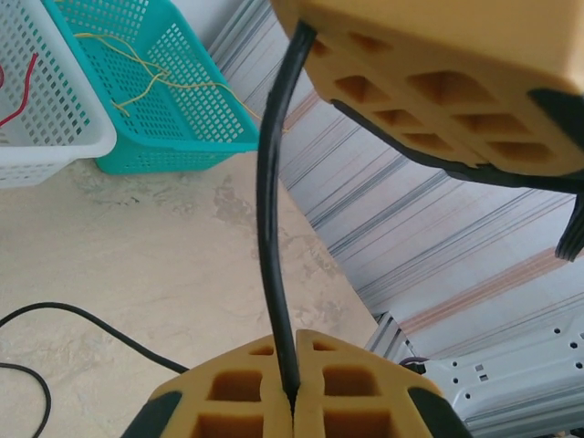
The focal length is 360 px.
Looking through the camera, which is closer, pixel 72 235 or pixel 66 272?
pixel 66 272

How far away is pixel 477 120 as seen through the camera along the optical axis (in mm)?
61

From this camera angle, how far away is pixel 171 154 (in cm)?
46.2

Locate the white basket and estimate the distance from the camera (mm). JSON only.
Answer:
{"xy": [55, 136], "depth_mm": 379}

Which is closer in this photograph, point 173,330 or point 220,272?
point 173,330

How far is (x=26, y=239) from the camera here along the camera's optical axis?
0.346 meters

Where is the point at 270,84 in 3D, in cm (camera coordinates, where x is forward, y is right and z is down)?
(82.8, -4.1, -30.8)

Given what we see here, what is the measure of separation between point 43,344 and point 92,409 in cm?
7.1

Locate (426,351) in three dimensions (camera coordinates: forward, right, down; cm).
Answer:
(75.4, 29.5, 28.8)

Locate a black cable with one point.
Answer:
(268,182)

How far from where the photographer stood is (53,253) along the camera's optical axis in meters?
0.357

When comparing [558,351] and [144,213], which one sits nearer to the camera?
[558,351]

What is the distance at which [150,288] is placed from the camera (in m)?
0.411

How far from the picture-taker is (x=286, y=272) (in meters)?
0.608

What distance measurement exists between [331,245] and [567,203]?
0.443 metres

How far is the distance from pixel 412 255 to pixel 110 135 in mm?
599

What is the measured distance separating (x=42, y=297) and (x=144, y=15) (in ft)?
1.728

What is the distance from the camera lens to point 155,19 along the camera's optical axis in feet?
2.087

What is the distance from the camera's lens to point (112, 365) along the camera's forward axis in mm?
337
